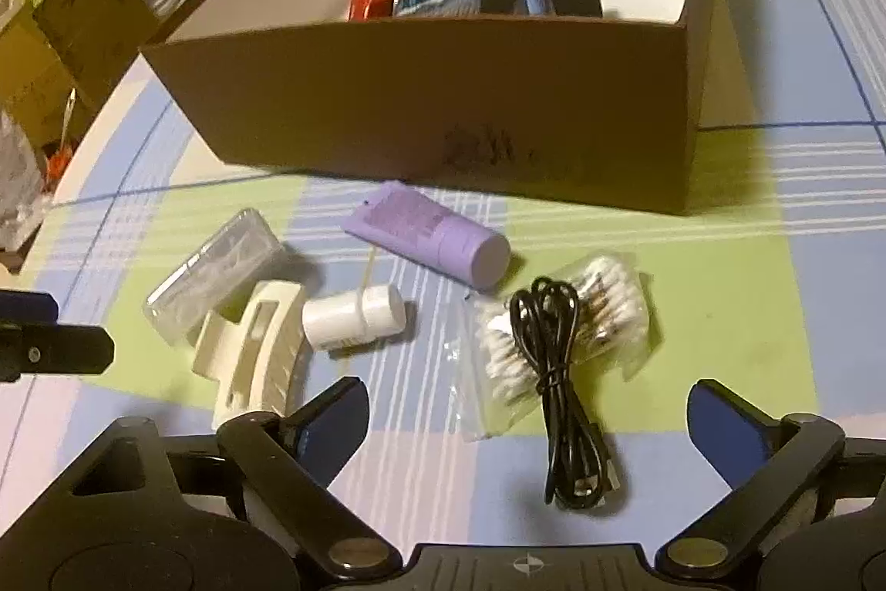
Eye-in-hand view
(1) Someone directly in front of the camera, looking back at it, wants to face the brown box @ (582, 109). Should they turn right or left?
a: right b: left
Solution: b
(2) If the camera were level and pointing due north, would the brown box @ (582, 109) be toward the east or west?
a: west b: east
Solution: b
